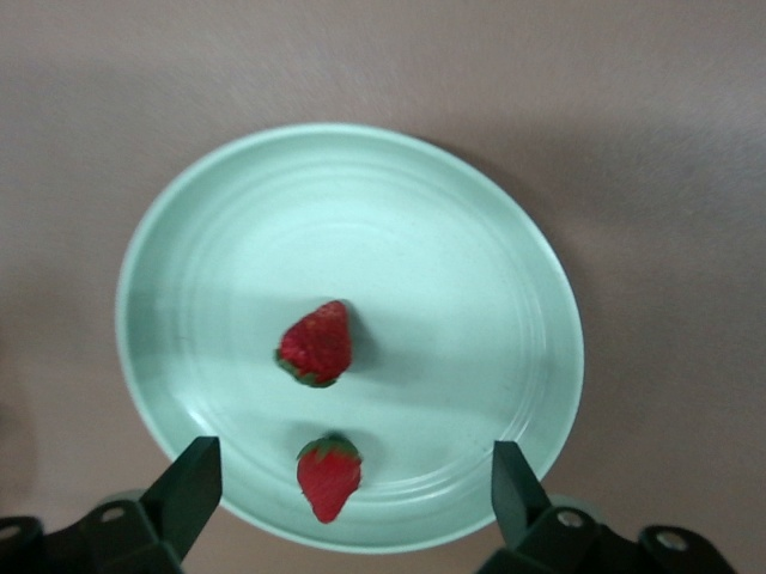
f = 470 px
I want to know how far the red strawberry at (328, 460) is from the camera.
22.2 cm
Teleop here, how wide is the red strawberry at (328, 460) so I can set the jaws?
3.0 cm
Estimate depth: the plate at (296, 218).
19.7 cm
